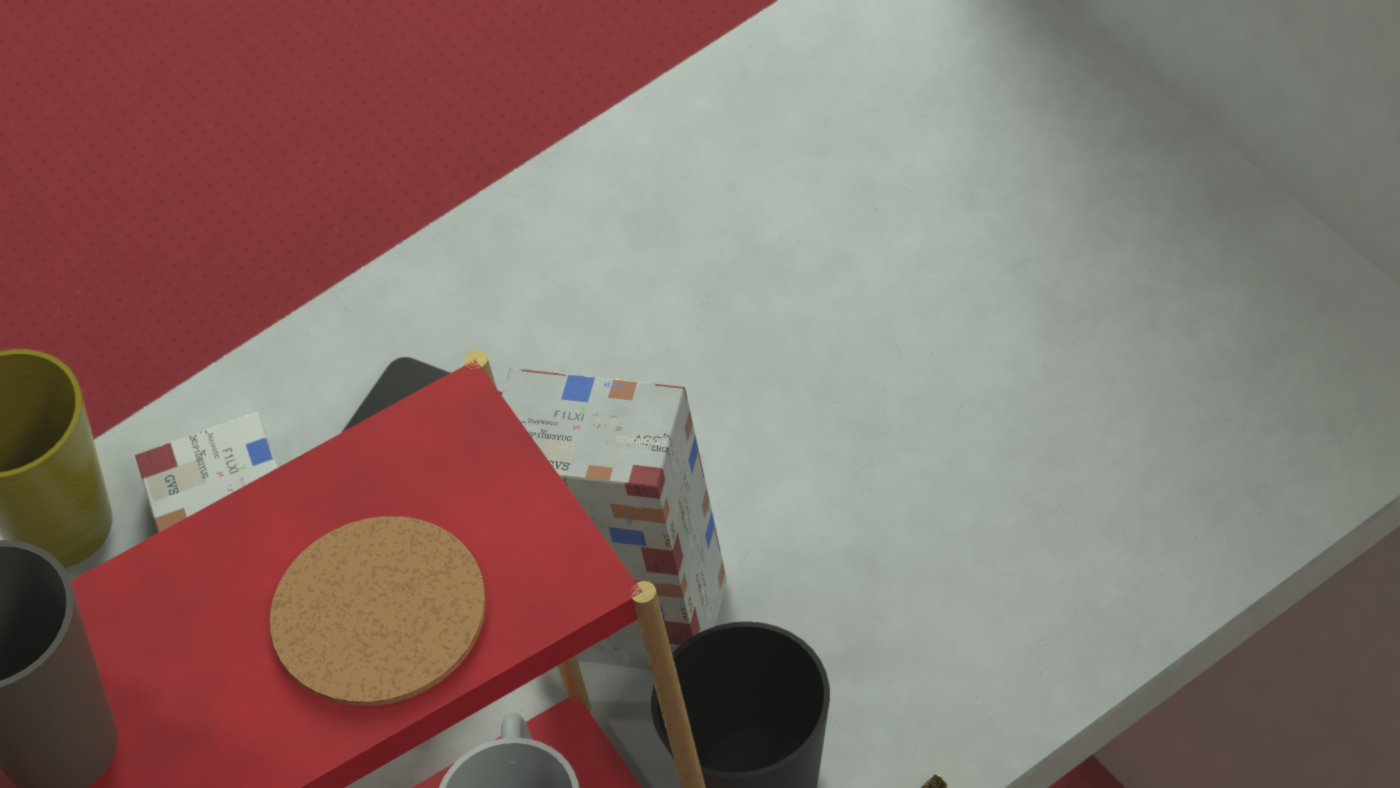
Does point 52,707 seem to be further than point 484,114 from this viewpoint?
No

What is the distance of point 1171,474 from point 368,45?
1726 millimetres

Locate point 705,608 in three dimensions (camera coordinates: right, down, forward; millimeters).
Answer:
(3, 115, 1755)

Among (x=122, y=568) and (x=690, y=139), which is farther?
(x=690, y=139)

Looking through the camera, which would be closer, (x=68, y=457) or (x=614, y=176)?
(x=68, y=457)

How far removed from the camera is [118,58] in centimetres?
340.5

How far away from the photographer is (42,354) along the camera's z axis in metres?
1.810

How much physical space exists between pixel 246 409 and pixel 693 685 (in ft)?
1.198

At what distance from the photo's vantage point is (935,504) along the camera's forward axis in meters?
1.813

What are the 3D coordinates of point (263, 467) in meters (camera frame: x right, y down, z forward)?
(-0.246, 0.041, 1.848)

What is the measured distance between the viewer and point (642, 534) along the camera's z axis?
1.659 m

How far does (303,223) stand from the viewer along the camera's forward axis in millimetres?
3242

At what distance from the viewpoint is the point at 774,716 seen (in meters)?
1.731

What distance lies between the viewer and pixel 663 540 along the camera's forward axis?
1659 mm

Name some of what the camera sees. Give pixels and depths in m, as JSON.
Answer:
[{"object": "cup", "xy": [752, 706], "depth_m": 1.728}]

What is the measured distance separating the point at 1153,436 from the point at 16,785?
70.3cm

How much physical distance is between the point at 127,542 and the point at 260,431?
3.90 inches

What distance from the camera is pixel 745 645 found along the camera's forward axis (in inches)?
66.71
